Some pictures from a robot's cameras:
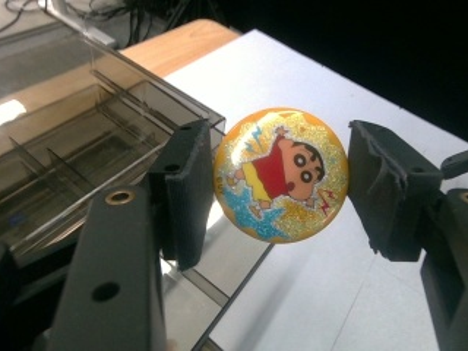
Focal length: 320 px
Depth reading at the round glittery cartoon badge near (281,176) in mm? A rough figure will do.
92 millimeters.
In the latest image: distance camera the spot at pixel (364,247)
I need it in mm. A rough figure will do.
273 millimeters.
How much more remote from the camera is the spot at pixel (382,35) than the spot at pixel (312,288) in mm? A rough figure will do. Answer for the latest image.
442 millimeters.
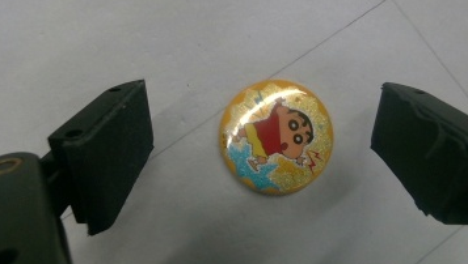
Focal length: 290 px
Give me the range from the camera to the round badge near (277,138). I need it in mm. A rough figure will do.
108 millimeters.
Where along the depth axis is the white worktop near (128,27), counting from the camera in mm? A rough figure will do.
117 millimeters.
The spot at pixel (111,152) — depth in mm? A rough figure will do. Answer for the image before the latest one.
296 millimeters.
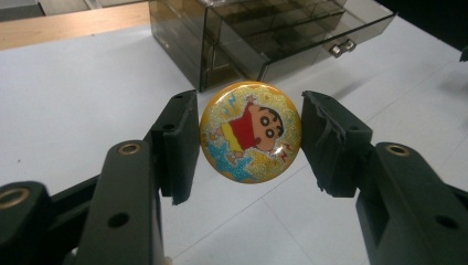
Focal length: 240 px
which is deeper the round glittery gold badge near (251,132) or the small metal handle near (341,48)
The small metal handle.
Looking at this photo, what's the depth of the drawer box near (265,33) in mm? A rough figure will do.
260 millimeters.
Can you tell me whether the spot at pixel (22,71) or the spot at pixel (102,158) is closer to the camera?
The spot at pixel (102,158).
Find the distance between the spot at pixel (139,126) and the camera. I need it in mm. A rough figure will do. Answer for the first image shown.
260 millimeters.
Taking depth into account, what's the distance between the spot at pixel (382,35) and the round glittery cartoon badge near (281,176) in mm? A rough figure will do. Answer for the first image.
744 millimeters.
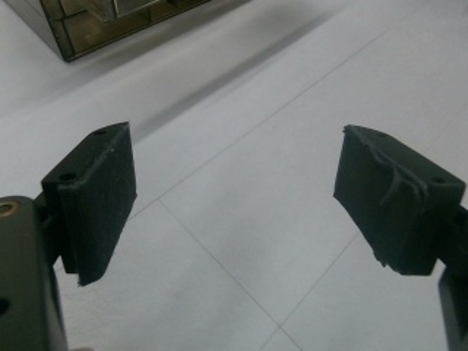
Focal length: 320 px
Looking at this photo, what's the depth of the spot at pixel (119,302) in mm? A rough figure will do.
148 millimeters.
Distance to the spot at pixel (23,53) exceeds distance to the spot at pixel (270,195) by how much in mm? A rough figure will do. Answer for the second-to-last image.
52 millimeters.
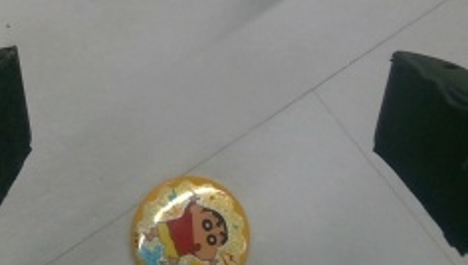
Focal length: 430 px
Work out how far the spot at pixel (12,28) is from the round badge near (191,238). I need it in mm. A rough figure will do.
118 millimeters.
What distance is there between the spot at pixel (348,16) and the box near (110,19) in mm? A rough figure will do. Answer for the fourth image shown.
240 millimeters.
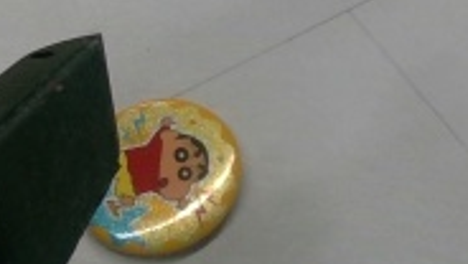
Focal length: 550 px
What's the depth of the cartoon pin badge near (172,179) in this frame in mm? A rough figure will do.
146 millimeters.
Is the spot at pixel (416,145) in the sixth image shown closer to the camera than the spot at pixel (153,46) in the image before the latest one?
Yep.
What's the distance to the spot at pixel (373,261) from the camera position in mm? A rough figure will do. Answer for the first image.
266 millimeters.
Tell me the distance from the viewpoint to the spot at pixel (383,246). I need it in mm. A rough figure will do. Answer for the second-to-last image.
174 millimeters.
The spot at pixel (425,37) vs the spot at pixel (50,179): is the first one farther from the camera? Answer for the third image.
Yep.
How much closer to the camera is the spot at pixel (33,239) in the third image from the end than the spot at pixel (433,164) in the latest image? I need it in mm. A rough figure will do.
86 millimeters.
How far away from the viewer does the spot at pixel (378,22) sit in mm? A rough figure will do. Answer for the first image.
679 millimeters.
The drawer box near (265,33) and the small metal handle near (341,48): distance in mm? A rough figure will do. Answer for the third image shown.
80 millimeters.
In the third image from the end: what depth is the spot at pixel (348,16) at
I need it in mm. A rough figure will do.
311 millimeters.
